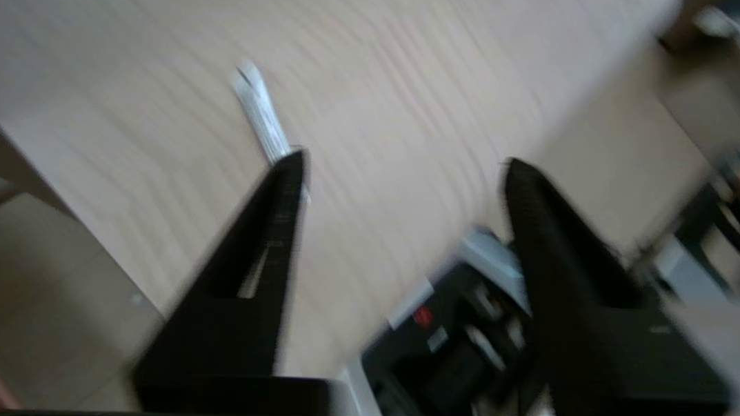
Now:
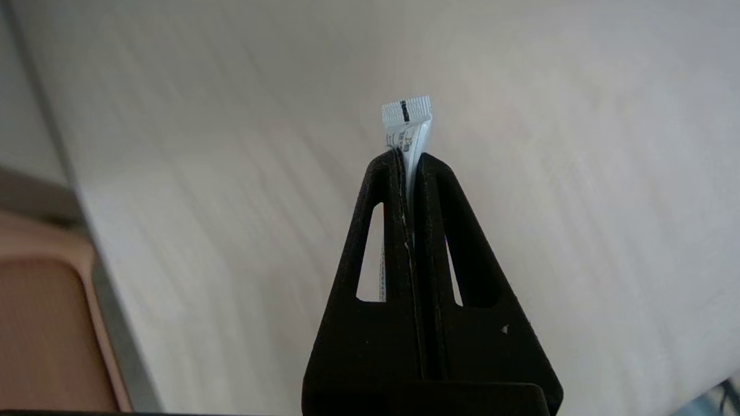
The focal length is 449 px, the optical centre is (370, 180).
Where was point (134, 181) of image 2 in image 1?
[52, 109]
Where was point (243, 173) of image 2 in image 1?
[152, 90]
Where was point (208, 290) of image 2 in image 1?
[147, 184]
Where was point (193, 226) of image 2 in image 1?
[119, 137]
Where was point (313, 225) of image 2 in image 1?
[222, 120]
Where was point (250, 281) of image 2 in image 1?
[181, 171]
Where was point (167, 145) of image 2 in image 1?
[76, 75]
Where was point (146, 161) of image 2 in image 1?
[59, 90]
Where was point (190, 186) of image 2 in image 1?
[107, 106]
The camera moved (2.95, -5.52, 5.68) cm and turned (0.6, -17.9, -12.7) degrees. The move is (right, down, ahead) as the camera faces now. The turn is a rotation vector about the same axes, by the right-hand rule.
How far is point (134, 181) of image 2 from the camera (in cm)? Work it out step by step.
In image 1: (52, 109)
Lens distortion: small
Corrected for the turn = (52, 109) rotated by (-0.6, 17.9, 12.7) degrees = (247, 79)
Shift in x = 247 − 134 = 113 px
Pixels from centre = 247 − 370 = -123 px
Depth = (focal length × move right − pixels from centre × move ahead) / shift = (449 × 2.95 − (-123) × 5.68) / 113 = (1324.55 − (-698.64)) / 113 = 2023.19 / 113 = 17.9 cm
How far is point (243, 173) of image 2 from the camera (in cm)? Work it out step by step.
In image 1: (152, 90)
Lens distortion: small
Corrected for the turn = (152, 90) rotated by (-0.6, 17.9, 12.7) degrees = (328, 75)
Shift in y = 75 − 173 = -98 px
Pixels from centre = 75 − 180 = -105 px
Depth = (focal length × move down − pixels from centre × move ahead) / shift = (449 × (-5.52) − (-105) × 5.68) / (-98) = (-2478.48 − (-596.4)) / (-98) = -1882.08 / (-98) = 19.2 cm
